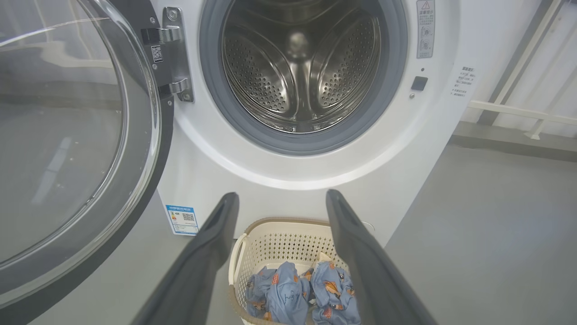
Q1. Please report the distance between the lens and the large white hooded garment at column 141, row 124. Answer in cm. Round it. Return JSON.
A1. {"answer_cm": null}

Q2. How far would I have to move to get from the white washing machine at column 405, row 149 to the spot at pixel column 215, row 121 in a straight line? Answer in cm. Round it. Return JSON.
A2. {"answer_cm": 35}

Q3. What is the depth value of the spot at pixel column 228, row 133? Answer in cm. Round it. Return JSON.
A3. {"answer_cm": 42}

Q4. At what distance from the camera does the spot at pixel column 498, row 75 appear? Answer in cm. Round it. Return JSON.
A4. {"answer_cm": 114}

